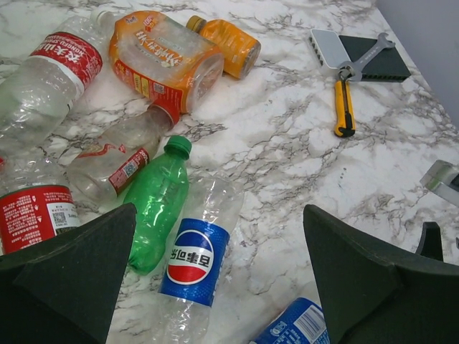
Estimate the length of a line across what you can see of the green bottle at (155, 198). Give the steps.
Real size ≈ 15.4 cm
Endpoints: (128, 265), (180, 136)
Apparent size = √((180 - 128)² + (265 - 136)²) = 139 px
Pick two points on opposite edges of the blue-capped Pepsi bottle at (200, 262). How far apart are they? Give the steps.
Real size ≈ 5.3 cm
Endpoints: (170, 253), (220, 268)
Apparent size = √((220 - 170)² + (268 - 253)²) = 52 px
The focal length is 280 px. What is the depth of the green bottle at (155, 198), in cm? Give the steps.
Distance = focal length × real size / apparent size = 280 × 15.4 / 139 = 31.0 cm
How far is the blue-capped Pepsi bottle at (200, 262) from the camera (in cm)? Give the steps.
Distance = focal length × real size / apparent size = 280 × 5.3 / 52 = 28.5 cm
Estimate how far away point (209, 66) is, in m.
0.378
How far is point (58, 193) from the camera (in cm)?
25.8
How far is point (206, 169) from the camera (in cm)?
38.1
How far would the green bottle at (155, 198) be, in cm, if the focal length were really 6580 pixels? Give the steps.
Distance = focal length × real size / apparent size = 6580 × 15.4 / 139 = 729.0 cm
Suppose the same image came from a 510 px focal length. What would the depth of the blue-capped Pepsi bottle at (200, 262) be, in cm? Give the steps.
Distance = focal length × real size / apparent size = 510 × 5.3 / 52 = 52.0 cm
